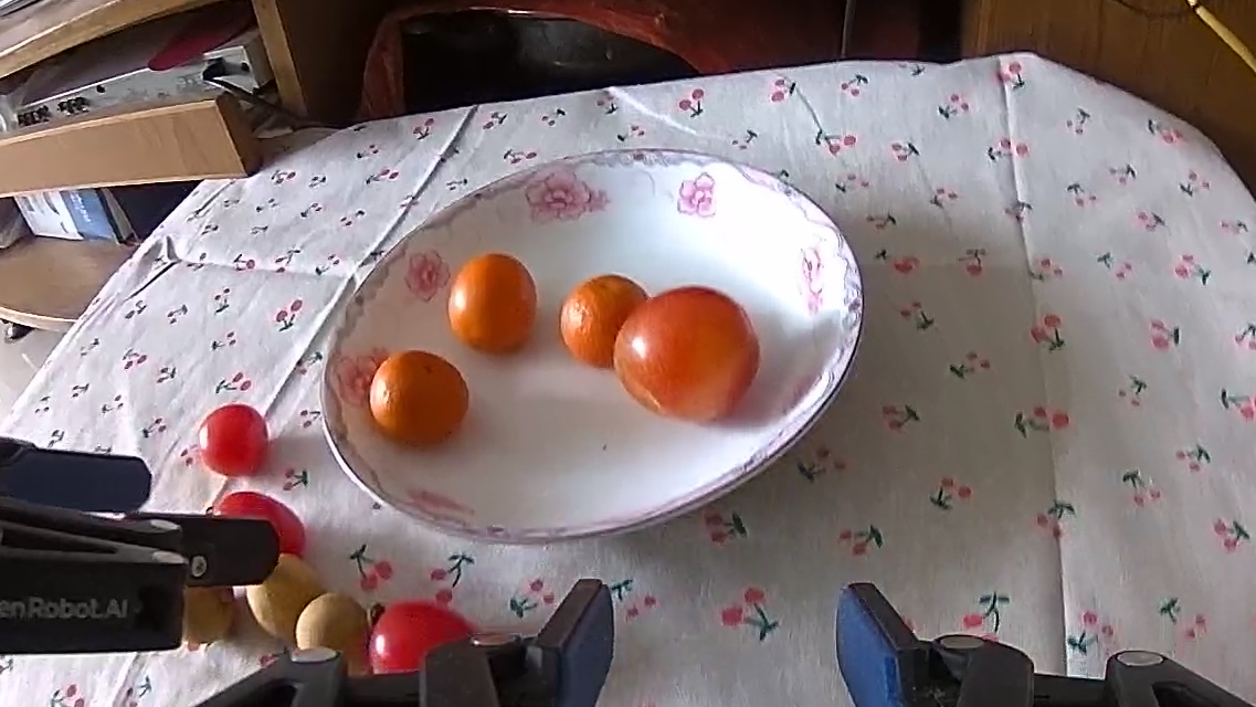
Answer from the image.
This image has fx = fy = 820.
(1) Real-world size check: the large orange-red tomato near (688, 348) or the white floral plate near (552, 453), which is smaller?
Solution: the large orange-red tomato
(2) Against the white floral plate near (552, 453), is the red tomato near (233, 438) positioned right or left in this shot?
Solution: left
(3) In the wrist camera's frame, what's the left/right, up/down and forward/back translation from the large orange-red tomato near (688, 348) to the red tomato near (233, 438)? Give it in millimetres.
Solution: left 169 mm / down 28 mm / forward 25 mm
